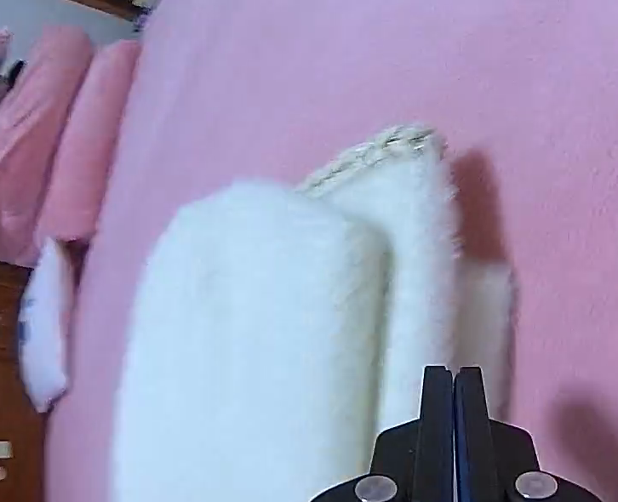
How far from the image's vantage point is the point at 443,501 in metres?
0.08

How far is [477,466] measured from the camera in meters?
0.08

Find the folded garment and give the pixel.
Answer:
(253, 352)

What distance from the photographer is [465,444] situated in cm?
8.8

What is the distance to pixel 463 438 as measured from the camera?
0.09 m

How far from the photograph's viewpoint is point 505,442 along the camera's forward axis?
0.295ft

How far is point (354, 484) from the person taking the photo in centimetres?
8.1

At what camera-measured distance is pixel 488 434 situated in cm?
8.9
